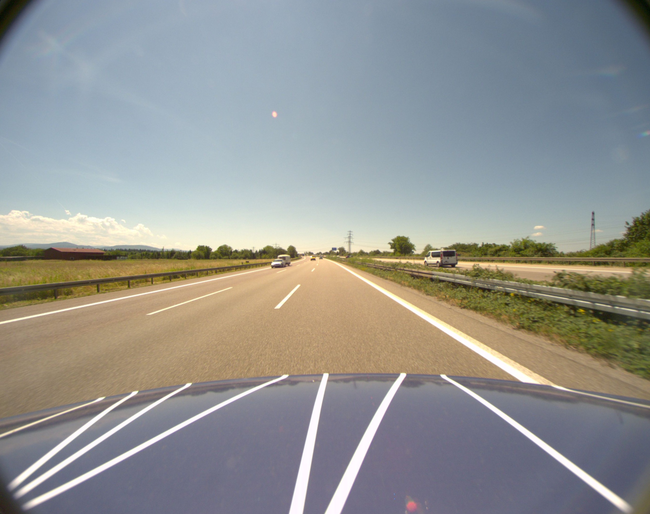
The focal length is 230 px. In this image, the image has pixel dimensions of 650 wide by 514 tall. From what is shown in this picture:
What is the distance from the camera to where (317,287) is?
40.3 feet

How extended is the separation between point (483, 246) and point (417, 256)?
24.8m

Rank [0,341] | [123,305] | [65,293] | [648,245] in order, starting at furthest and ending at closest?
[648,245] > [65,293] > [123,305] > [0,341]

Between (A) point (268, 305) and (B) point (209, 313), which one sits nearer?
(B) point (209, 313)

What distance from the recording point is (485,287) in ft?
22.8

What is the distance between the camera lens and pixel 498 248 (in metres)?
34.3

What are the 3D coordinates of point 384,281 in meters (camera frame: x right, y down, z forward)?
(3.56, 1.36, 13.94)

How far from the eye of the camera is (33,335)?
5582 millimetres

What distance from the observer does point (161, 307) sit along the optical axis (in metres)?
8.45

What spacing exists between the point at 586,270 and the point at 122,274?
120 feet

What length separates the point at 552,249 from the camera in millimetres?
27860

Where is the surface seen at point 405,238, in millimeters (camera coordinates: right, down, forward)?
(26121, -6820, 75133)

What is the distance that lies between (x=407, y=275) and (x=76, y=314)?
48.1 ft

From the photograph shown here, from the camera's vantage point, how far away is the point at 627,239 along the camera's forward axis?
20224 millimetres

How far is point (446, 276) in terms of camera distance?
9218mm

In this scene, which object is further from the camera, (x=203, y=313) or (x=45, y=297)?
(x=45, y=297)

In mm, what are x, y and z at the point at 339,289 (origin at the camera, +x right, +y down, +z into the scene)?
(640, 1448, 11165)

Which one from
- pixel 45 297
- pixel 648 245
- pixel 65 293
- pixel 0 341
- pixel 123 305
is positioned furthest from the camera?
pixel 648 245

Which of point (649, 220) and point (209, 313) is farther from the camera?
point (649, 220)

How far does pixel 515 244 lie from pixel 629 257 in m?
12.8

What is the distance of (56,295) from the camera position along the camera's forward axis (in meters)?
10.9

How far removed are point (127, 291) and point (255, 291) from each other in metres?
8.48

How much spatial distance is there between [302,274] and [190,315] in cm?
1488
